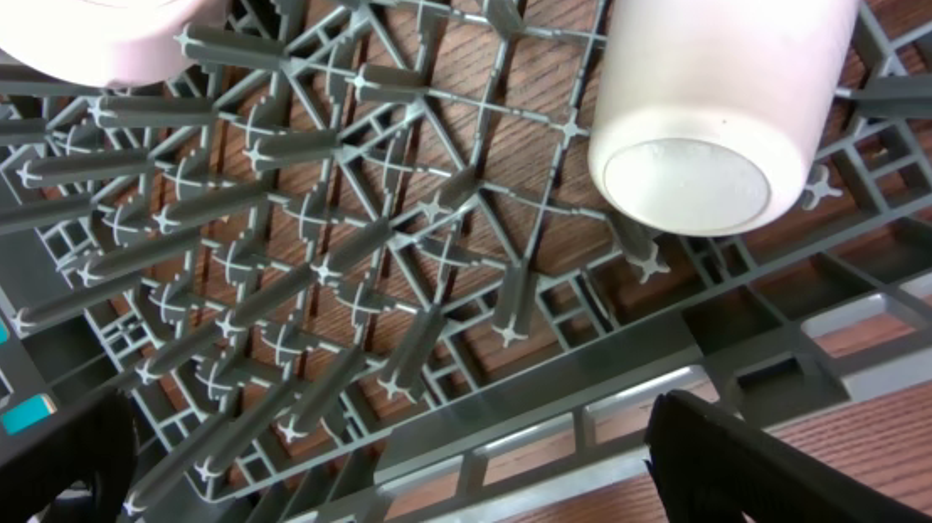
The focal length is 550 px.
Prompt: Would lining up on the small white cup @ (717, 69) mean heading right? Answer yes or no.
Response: Yes.

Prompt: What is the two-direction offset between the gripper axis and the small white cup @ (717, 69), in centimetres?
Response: Right 9 centimetres; up 5 centimetres.

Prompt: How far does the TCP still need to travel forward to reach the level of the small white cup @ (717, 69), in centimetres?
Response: About 8 centimetres.

